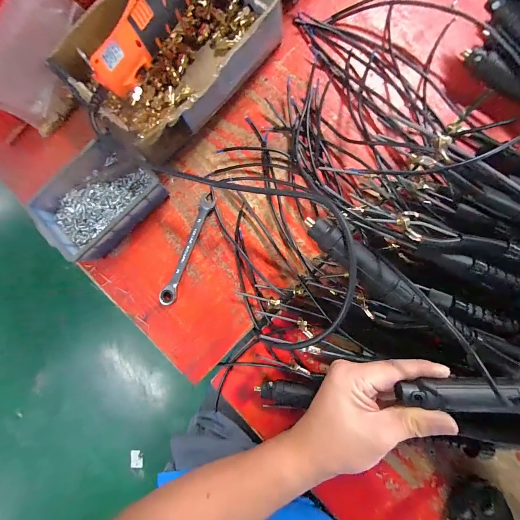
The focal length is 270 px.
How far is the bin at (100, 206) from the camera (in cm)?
35.4
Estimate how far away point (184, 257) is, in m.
0.35
